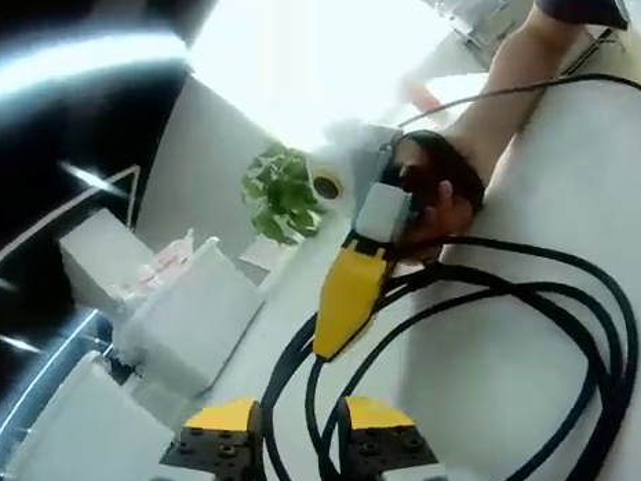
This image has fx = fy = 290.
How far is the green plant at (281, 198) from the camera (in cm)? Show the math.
Actual size ≈ 33.5 cm
Opposite edges: (264, 151), (297, 243)
Apparent size = √((297 − 264)² + (243 − 151)²) = 98 px
Distance = focal length × actual size / apparent size = 290 × 33.5 / 98 = 99.1 cm
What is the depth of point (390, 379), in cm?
16.6
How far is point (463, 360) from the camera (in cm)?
12.6
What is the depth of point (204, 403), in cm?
57.4
